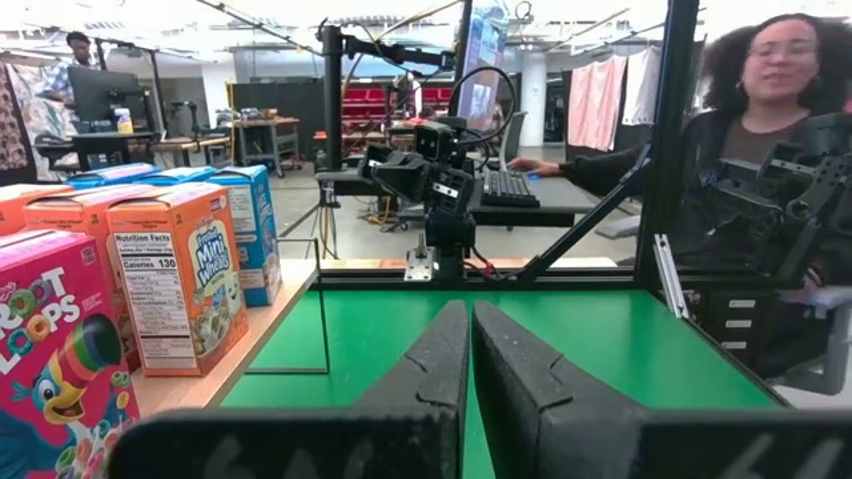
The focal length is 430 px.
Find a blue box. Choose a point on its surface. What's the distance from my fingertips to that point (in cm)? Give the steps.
Where the fingertips would meet: at (469, 319), depth ≈ 11.0 cm
Blue box: at (244, 180), depth ≈ 35.9 cm
Ahead = object depth - fingertip depth = 35.9 - 11.0 = 24.9 cm
Right of the fingertips ≈ -16.5 cm
Down from the fingertips ≈ -7.2 cm
Total distance = √(ahead² + right² + down²) = √(24.9² + (-16.5)² + (-7.2)²) = 30.7 cm
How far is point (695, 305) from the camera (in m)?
0.786
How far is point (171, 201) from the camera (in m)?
0.275
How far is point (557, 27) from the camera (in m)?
4.435
